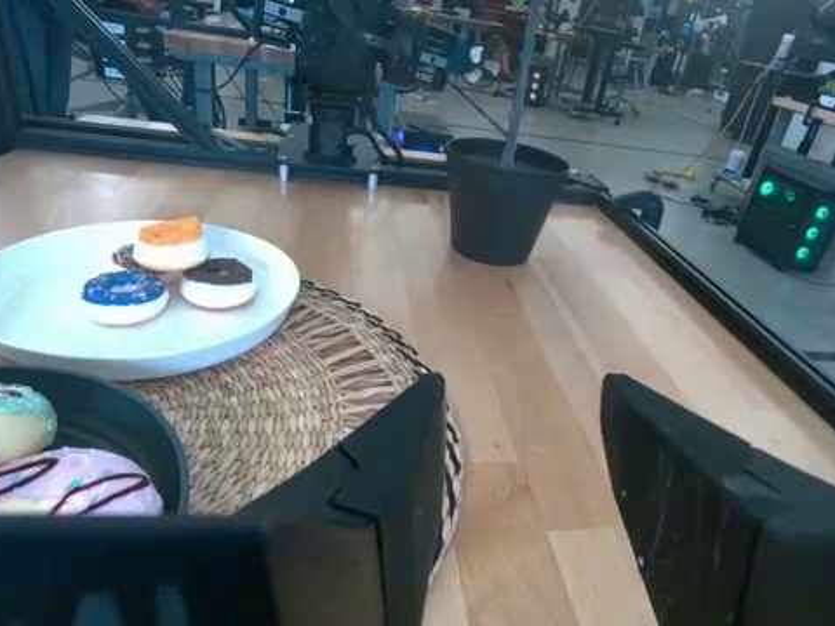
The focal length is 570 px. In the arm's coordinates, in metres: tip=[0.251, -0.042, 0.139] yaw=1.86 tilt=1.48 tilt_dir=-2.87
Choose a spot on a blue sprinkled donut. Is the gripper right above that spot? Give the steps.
Blue sprinkled donut: pixel (115, 287)
Spot straight below the gripper: below the picture
Offset right in the picture ≈ -0.213 m
Offset up in the picture ≈ 0.239 m
Picture right, in the arm's axes = (cos(yaw), sin(yaw)) = (cos(1.86), sin(1.86)) = (-0.285, 0.958)
Picture up, in the arm's axes = (-sin(yaw), cos(yaw)) = (-0.958, -0.285)
Move = offset right * picture right + offset up * picture up = -0.213 * (-0.285, 0.958) + 0.239 * (-0.958, -0.285) = (-0.168, -0.272) m
Target = tip + move = (0.251, -0.042) + (-0.168, -0.272) = (0.083, -0.314) m
Distance to move = sqrt((-0.168)^2 + (-0.272)^2) = 0.320 m
Lined up (within 0.02 m)? 0.320 >= 0.02, so no
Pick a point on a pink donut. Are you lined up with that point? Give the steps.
Pink donut: pixel (72, 480)
Spot straight below the gripper: below the picture
Offset right in the picture ≈ -0.139 m
Offset up in the picture ≈ 0.072 m
Picture right, in the arm's axes = (cos(yaw), sin(yaw)) = (cos(1.86), sin(1.86)) = (-0.285, 0.958)
Picture up, in the arm's axes = (-sin(yaw), cos(yaw)) = (-0.958, -0.285)
Move = offset right * picture right + offset up * picture up = -0.139 * (-0.285, 0.958) + 0.072 * (-0.958, -0.285) = (-0.029, -0.154) m
Target = tip + move = (0.251, -0.042) + (-0.029, -0.154) = (0.222, -0.196) m
Distance to move = sqrt((-0.029)^2 + (-0.154)^2) = 0.157 m
Lined up (within 0.02 m)? 0.157 >= 0.02, so no
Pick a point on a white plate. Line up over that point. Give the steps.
White plate: pixel (18, 298)
Spot straight below the gripper: below the picture
Offset right in the picture ≈ -0.274 m
Offset up in the picture ≈ 0.238 m
Picture right, in the arm's axes = (cos(yaw), sin(yaw)) = (cos(1.86), sin(1.86)) = (-0.285, 0.958)
Picture up, in the arm's axes = (-sin(yaw), cos(yaw)) = (-0.958, -0.285)
Move = offset right * picture right + offset up * picture up = -0.274 * (-0.285, 0.958) + 0.238 * (-0.958, -0.285) = (-0.150, -0.330) m
Target = tip + move = (0.251, -0.042) + (-0.150, -0.330) = (0.101, -0.372) m
Distance to move = sqrt((-0.150)^2 + (-0.330)^2) = 0.362 m
Already lined up (within 0.02 m)? 0.362 >= 0.02, so no
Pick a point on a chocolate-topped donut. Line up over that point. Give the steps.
Chocolate-topped donut: pixel (223, 270)
Spot straight below the gripper: below the picture
Offset right in the picture ≈ -0.161 m
Offset up in the picture ≈ 0.284 m
Picture right, in the arm's axes = (cos(yaw), sin(yaw)) = (cos(1.86), sin(1.86)) = (-0.285, 0.958)
Picture up, in the arm's axes = (-sin(yaw), cos(yaw)) = (-0.958, -0.285)
Move = offset right * picture right + offset up * picture up = -0.161 * (-0.285, 0.958) + 0.284 * (-0.958, -0.285) = (-0.226, -0.235) m
Target = tip + move = (0.251, -0.042) + (-0.226, -0.235) = (0.025, -0.277) m
Distance to move = sqrt((-0.226)^2 + (-0.235)^2) = 0.326 m
Already lined up (within 0.02 m)? 0.326 >= 0.02, so no
